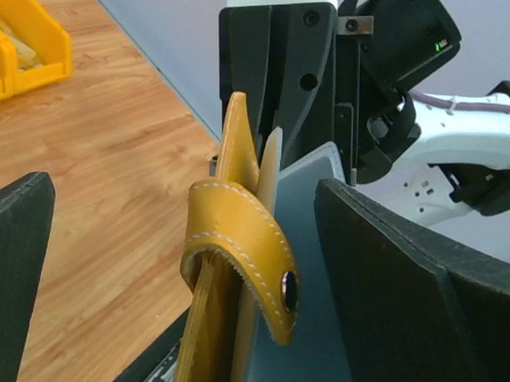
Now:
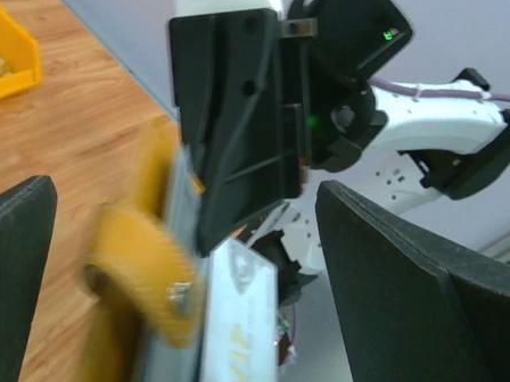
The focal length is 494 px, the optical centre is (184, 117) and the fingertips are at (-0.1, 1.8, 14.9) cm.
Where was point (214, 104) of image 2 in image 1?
[271, 96]
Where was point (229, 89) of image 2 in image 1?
[286, 82]
